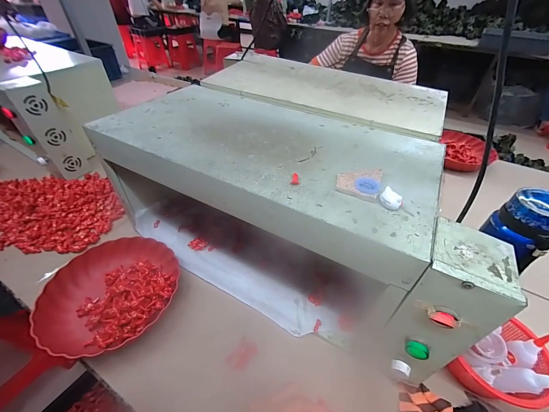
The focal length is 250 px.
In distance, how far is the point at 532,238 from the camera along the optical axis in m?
0.37

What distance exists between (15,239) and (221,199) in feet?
1.91

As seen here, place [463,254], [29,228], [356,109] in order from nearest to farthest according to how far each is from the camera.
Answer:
[463,254], [356,109], [29,228]

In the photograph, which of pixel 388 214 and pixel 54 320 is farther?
pixel 54 320

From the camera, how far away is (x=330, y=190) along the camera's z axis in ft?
1.12

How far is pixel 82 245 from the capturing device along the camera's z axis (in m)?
0.60

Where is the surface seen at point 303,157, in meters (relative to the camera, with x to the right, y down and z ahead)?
(0.047, -0.077, 0.401)

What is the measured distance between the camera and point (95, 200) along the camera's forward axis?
70.1 cm

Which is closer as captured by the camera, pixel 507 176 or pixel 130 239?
pixel 130 239

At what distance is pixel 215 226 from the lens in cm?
62.2

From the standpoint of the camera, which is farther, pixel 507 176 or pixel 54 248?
pixel 507 176

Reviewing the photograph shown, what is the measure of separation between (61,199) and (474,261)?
890 millimetres

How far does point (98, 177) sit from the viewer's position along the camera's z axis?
30.96 inches

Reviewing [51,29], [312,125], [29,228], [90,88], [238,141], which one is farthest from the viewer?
[51,29]

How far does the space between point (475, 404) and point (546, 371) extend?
119mm

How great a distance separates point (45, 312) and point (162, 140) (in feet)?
1.24

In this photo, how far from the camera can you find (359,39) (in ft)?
3.68

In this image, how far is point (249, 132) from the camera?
451 millimetres

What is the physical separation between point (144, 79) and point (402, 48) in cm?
131.0

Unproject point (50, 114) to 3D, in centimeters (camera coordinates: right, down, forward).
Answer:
(-59.5, -24.2, 67.6)

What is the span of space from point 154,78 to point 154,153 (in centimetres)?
132.9

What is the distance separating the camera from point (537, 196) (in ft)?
1.22

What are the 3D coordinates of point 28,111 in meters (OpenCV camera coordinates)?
(-0.608, -0.234, 0.629)
